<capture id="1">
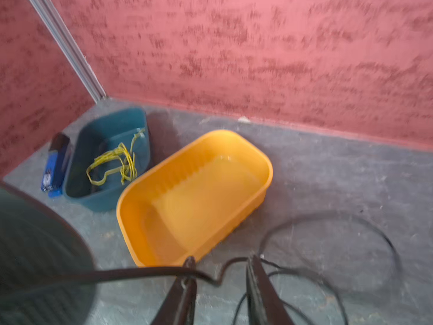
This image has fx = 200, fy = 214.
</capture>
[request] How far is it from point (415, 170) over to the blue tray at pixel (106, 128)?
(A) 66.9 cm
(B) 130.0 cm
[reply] (A) 66.9 cm
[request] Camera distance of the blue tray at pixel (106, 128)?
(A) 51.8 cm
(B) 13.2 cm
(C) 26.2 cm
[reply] (A) 51.8 cm
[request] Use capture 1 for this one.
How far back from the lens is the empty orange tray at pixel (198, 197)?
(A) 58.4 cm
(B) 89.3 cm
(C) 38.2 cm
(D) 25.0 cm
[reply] (C) 38.2 cm
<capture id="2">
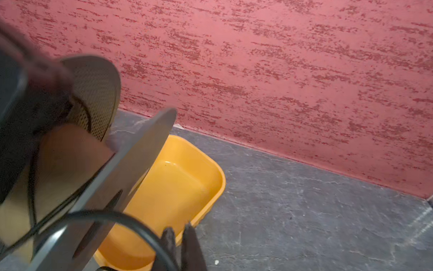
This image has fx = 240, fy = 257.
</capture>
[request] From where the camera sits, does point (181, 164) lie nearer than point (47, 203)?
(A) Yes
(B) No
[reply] (B) No
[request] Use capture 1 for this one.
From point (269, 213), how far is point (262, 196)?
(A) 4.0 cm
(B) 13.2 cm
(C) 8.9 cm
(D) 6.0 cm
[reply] (A) 4.0 cm
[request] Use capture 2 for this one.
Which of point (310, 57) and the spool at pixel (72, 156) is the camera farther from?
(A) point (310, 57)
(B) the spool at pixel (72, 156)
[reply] (A) point (310, 57)
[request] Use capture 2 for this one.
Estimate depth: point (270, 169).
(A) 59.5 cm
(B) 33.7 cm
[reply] (A) 59.5 cm
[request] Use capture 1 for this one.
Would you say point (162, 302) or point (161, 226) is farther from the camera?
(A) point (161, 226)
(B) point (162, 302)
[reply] (A) point (161, 226)
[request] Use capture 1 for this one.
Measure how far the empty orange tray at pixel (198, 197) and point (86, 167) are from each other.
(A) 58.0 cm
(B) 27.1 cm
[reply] (B) 27.1 cm
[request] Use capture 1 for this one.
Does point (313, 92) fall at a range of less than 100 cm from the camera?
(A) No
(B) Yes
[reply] (B) Yes
